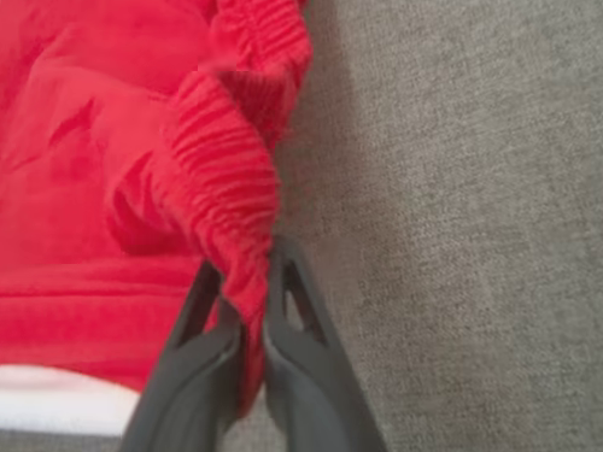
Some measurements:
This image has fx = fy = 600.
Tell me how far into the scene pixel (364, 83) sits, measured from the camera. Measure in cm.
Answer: 16.5 cm
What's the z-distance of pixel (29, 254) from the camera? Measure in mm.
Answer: 191 mm
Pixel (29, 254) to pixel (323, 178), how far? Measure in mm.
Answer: 102 mm
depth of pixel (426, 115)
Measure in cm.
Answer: 15.2 cm
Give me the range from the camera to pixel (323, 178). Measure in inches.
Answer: 6.3 in
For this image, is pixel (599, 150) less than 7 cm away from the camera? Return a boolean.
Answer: False
